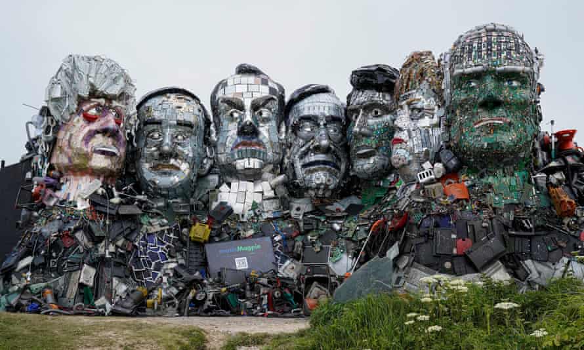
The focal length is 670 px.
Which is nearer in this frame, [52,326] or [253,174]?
[52,326]

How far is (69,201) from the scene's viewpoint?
1324cm

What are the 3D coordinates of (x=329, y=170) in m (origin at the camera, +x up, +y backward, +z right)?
(0.09, -14.07, 0.79)

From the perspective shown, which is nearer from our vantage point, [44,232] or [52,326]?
[52,326]

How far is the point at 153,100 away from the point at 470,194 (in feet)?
22.8

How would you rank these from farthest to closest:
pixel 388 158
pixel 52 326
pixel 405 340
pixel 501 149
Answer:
1. pixel 388 158
2. pixel 501 149
3. pixel 52 326
4. pixel 405 340

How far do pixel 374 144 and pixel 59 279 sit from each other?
668 centimetres

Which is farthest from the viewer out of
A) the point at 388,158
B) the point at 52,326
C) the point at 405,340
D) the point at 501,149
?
the point at 388,158

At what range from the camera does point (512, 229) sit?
1166cm

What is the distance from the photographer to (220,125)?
14727 mm

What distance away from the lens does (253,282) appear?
13.0m

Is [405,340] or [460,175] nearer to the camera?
[405,340]

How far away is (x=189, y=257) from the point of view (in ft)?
45.8

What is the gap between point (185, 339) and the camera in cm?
800

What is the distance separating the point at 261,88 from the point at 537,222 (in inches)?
249

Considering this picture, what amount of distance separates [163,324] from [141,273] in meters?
4.99

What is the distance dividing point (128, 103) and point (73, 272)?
12.1ft

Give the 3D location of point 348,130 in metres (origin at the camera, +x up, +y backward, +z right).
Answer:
(0.96, -14.38, 1.20)

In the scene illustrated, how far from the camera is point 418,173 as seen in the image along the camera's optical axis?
12.5 m

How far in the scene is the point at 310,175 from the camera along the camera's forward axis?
14.0m

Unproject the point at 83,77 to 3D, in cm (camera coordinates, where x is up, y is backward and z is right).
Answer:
(197, -1366, -422)

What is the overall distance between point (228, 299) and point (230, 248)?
148cm

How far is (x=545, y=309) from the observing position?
7.29 metres
